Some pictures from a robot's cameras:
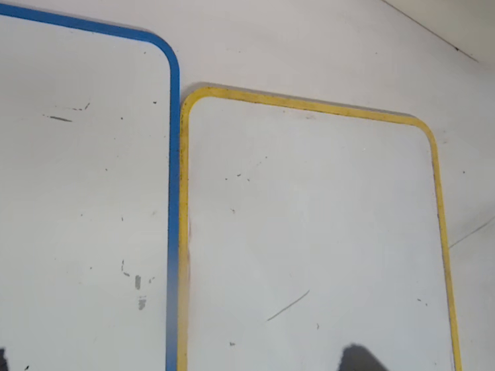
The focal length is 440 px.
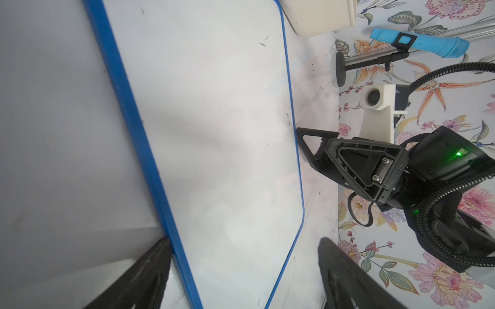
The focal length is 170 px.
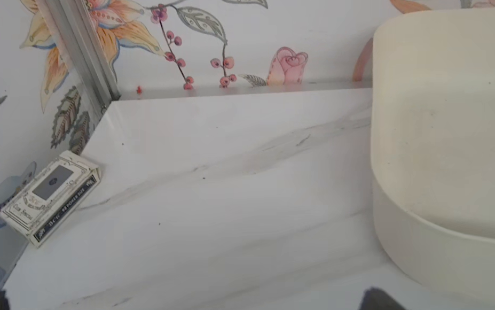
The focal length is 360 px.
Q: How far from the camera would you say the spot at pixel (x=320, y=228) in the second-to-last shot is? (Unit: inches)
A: 16.0
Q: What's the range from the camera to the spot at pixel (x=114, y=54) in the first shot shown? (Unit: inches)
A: 9.4
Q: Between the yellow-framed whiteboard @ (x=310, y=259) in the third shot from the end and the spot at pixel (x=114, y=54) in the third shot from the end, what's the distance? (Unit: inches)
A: 6.6
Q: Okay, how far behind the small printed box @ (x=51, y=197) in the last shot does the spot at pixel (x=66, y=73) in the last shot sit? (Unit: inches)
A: 4.0
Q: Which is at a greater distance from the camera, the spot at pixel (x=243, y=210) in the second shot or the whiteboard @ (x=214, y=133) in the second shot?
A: spot at pixel (x=243, y=210) in the second shot
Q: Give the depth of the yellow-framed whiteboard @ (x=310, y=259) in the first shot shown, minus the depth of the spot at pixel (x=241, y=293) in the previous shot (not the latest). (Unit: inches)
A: 5.6
